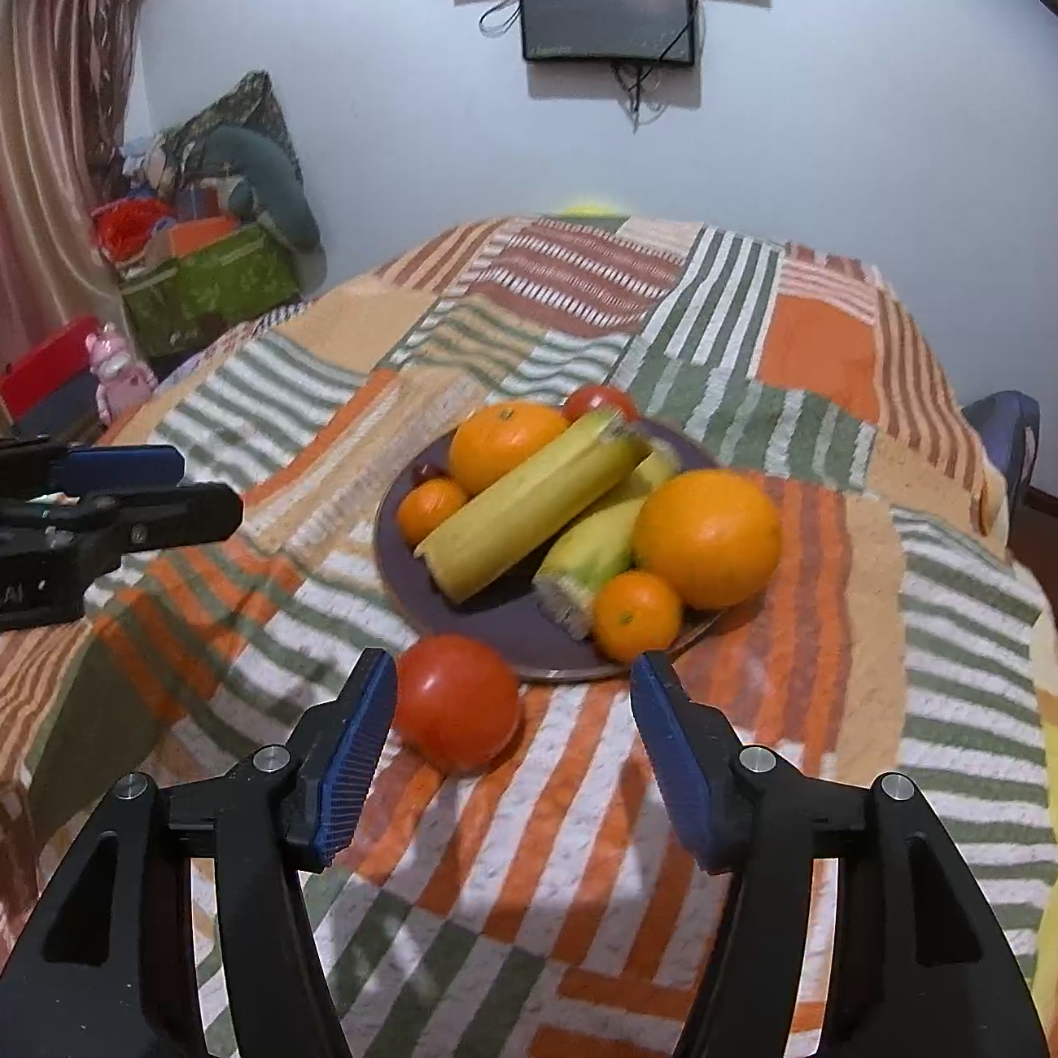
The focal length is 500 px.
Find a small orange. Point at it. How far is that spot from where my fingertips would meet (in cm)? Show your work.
Where the fingertips would meet: pixel (514, 678), depth: about 12.9 cm
Small orange: pixel (636, 608), depth: about 17.8 cm
Forward = object depth - fingertip depth = 17.8 - 12.9 = 4.9 cm
Right of the fingertips: about 4.5 cm
Down from the fingertips: about -1.2 cm
Straight-line distance = sqrt(forward^2 + right^2 + down^2) = sqrt(4.9^2 + 4.5^2 + (-1.2)^2) = 6.8 cm
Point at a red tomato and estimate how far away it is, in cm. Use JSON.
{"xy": [459, 696], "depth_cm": 15.9}
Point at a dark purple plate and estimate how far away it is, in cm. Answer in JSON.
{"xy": [504, 615], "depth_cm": 22.9}
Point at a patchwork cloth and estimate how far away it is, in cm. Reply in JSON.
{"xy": [518, 909], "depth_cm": 13.2}
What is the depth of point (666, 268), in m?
0.45
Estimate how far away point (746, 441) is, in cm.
33.0
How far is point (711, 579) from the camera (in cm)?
18.3
